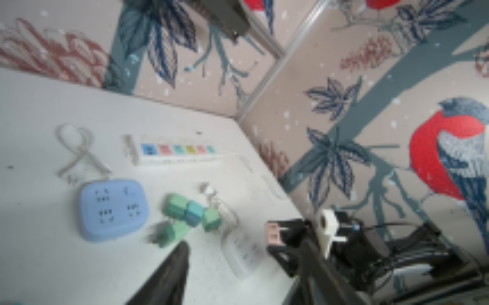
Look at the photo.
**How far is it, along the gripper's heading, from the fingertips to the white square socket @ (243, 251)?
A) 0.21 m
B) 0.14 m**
A

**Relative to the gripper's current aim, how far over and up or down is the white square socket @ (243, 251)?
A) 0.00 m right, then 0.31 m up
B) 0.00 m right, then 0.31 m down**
B

